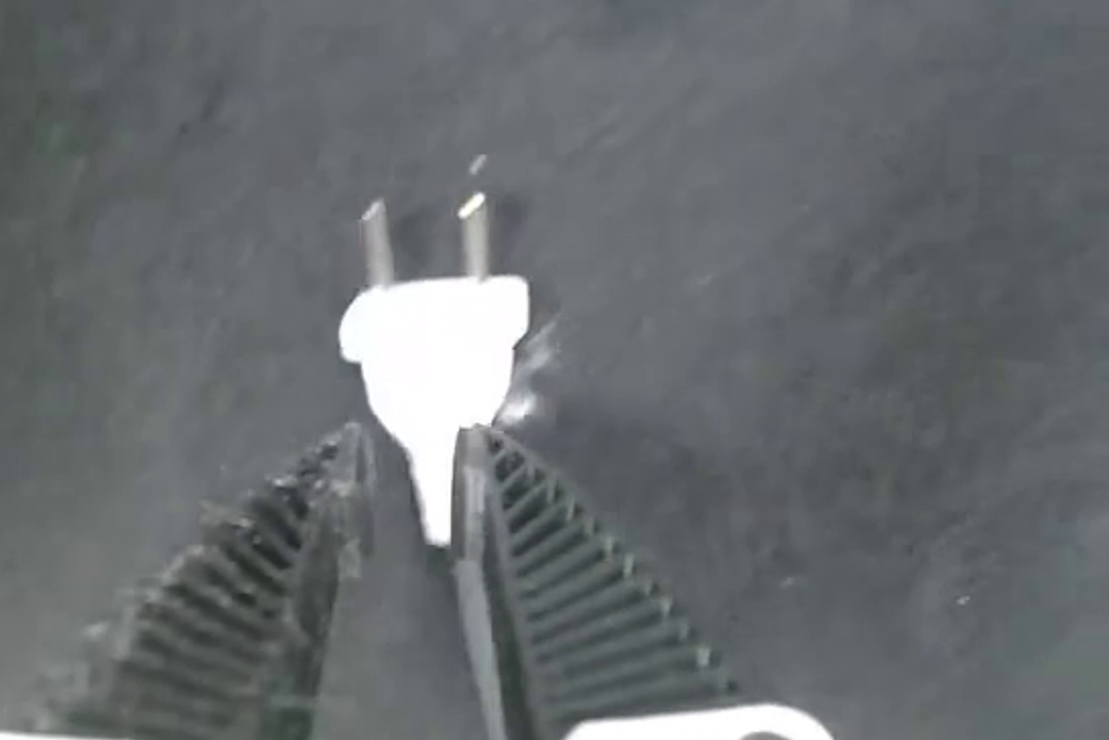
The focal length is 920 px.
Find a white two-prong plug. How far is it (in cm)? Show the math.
Position in the image: (435, 340)
Opposite edges: (339, 345), (510, 381)
Size in pixels = √((510 − 339)² + (381 − 345)²) = 175 px
Real size ≈ 2.6 cm
Depth = focal length × real size ÷ size in pixels = 920 × 2.6 ÷ 175 = 13.7 cm
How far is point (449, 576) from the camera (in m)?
0.148
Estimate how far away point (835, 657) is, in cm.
15.8
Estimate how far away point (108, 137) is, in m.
0.123
